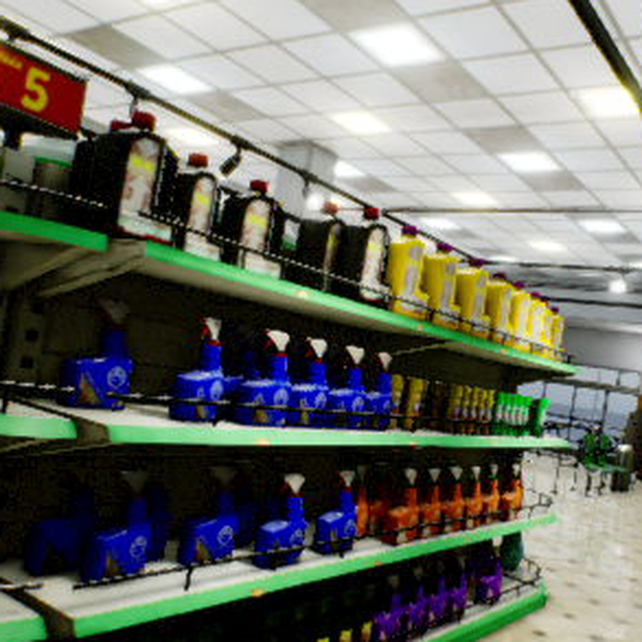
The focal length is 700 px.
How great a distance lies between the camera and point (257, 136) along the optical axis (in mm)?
11417

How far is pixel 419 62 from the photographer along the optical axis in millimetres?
7613

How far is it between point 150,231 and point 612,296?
17.6m

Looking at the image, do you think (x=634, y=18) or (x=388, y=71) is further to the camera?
(x=388, y=71)

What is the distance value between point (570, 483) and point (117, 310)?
43.5ft

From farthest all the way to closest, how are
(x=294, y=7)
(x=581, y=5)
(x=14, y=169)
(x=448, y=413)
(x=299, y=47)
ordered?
(x=299, y=47)
(x=294, y=7)
(x=448, y=413)
(x=14, y=169)
(x=581, y=5)

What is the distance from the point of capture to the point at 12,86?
2.48m

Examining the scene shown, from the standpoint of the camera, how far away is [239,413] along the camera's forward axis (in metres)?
2.83

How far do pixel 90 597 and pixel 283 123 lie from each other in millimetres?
8974

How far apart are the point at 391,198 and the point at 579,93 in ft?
20.7

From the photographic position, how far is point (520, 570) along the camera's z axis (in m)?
5.80

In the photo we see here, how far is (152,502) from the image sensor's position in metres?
2.86

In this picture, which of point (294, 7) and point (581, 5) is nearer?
point (581, 5)

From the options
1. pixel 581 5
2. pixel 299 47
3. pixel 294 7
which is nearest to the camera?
pixel 581 5

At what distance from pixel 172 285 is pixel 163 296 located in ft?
0.21

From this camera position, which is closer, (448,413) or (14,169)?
(14,169)

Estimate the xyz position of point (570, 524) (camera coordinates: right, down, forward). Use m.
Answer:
(3.44, 2.80, 9.18)

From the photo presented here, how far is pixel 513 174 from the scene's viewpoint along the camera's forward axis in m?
10.7

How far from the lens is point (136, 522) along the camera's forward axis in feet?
8.64

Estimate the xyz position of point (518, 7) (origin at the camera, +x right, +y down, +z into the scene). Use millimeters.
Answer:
(1766, -2749, 6145)

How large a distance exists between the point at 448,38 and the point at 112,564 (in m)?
6.08

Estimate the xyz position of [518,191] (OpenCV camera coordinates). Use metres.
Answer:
(3.36, -2.15, 11.60)

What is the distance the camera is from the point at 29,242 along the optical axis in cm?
239
